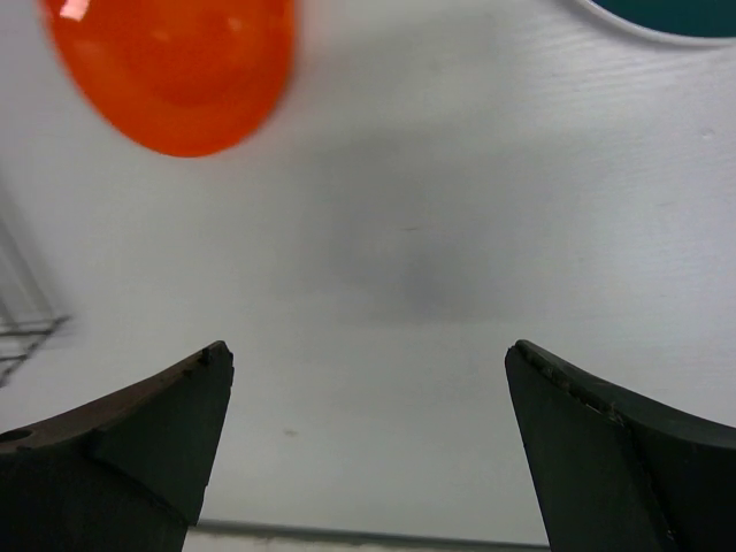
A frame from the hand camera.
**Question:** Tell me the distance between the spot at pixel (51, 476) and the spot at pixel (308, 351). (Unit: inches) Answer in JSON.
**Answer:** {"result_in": 10.2}

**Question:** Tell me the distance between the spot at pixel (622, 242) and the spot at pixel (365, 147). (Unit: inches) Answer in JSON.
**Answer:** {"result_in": 5.8}

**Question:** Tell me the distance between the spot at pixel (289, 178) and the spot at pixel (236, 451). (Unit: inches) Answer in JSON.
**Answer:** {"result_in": 9.9}

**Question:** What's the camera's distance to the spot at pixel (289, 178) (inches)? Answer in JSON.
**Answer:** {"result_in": 10.6}

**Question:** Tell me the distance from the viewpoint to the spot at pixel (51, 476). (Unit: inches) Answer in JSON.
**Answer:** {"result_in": 2.6}

